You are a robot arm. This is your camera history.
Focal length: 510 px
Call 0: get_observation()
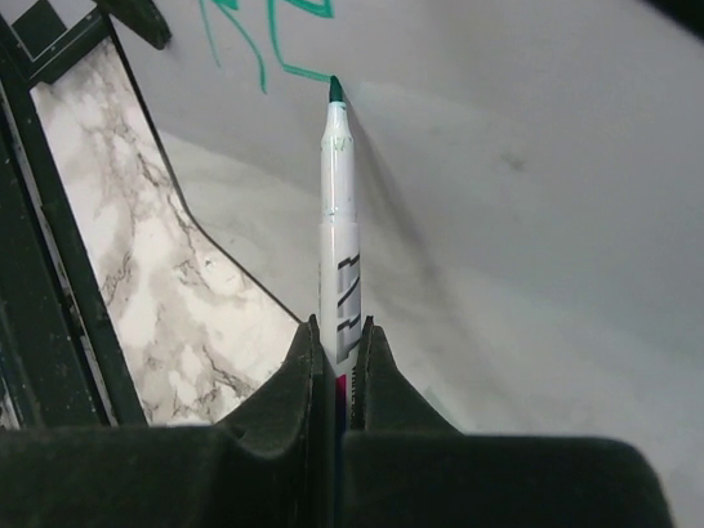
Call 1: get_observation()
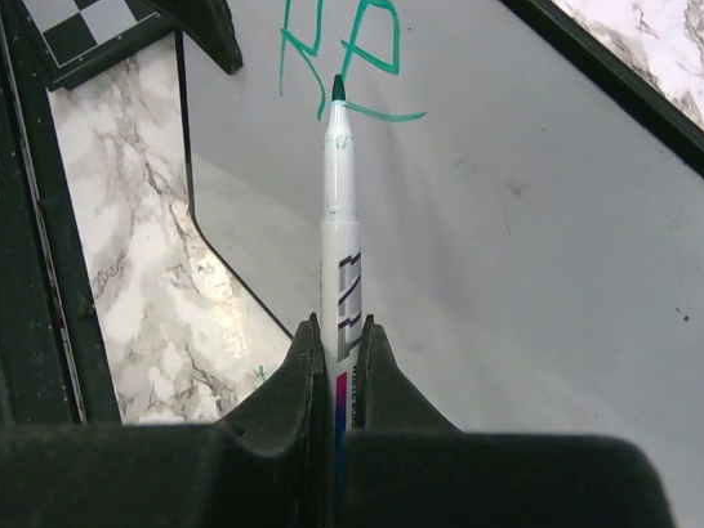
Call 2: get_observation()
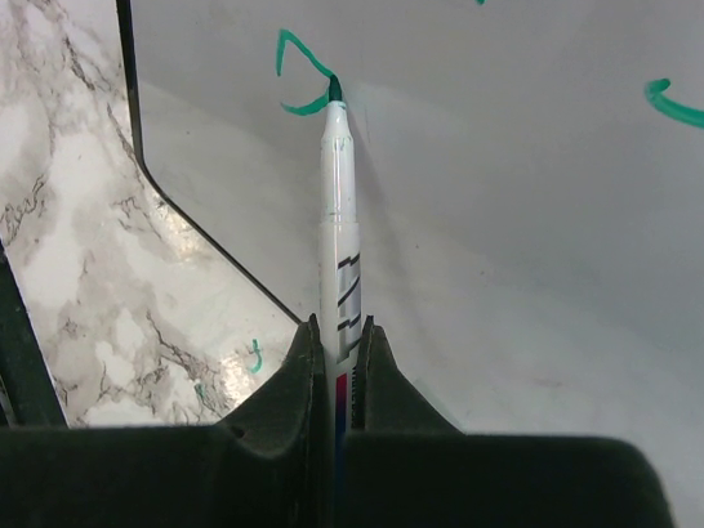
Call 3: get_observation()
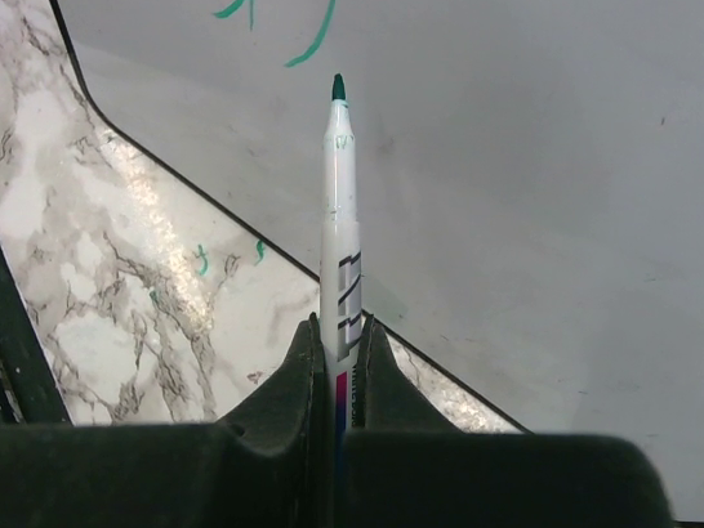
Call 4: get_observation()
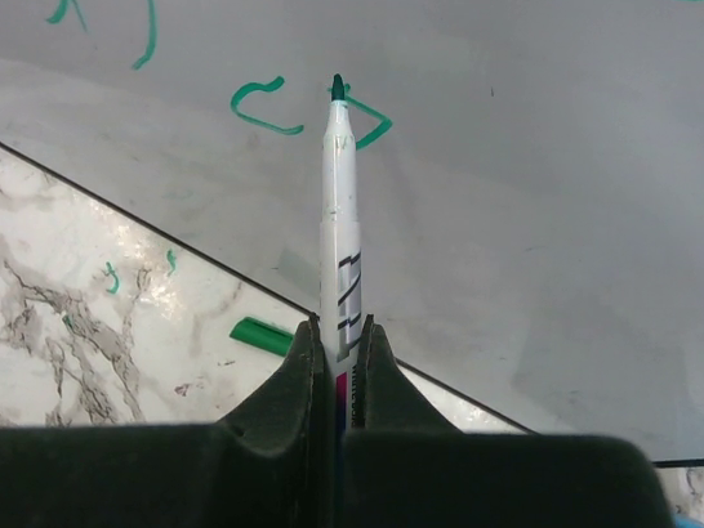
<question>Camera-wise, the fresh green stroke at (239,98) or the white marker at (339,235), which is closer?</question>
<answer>The white marker, I think.</answer>
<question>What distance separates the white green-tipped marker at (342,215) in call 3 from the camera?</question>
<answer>I'd estimate 12.0 centimeters.</answer>
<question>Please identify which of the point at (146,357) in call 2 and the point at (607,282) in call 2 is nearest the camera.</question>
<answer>The point at (607,282) in call 2 sits closer.</answer>
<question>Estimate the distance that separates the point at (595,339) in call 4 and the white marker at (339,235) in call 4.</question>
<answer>roughly 12.0 centimeters</answer>
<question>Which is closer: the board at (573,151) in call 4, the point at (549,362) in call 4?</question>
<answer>Looks like the board at (573,151) in call 4.</answer>
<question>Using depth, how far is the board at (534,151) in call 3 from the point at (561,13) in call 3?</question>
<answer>That's roughly 4.4 centimeters.</answer>
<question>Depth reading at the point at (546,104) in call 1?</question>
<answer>That's 12.4 centimeters.</answer>
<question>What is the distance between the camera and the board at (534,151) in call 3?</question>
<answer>About 15.3 centimeters from the camera.</answer>
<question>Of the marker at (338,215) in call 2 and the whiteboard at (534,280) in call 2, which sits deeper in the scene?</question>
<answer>The whiteboard is further away.</answer>
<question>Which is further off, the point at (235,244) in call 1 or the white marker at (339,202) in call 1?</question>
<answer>I'd go with the point at (235,244) in call 1.</answer>
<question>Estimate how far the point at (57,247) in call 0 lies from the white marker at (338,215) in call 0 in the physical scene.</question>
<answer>My estimate is 35.3 centimeters.</answer>
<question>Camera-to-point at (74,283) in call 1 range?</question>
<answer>The camera is 40.3 centimeters from the point at (74,283) in call 1.</answer>
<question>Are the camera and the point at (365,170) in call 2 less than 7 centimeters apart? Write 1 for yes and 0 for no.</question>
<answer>0</answer>
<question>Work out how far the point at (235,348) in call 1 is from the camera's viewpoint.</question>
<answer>Approximately 37.9 centimeters.</answer>
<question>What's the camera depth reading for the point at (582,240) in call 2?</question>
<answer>Looks like 12.7 centimeters.</answer>
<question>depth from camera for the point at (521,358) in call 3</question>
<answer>Roughly 24.8 centimeters.</answer>
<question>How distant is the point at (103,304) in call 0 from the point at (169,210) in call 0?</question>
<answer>About 8.8 centimeters apart.</answer>
